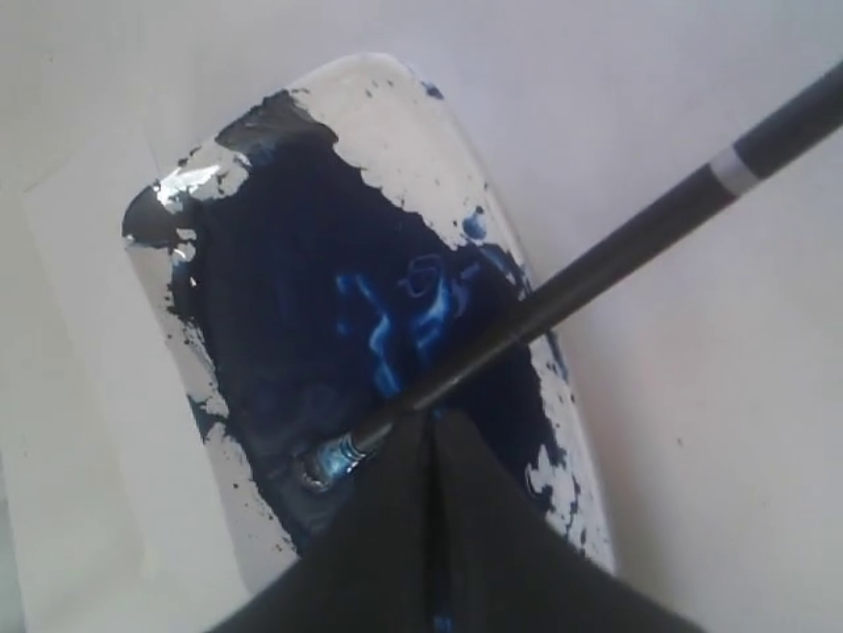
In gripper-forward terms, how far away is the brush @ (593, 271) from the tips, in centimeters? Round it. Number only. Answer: 6
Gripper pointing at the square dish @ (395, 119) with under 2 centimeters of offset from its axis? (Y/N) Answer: N
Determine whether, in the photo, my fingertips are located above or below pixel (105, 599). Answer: above
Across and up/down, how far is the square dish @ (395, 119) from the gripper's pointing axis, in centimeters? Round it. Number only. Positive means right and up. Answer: -1, 5
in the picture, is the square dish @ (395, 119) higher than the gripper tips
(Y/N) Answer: Y
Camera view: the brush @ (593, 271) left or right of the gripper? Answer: right
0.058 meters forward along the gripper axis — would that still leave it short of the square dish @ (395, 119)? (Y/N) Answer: Y
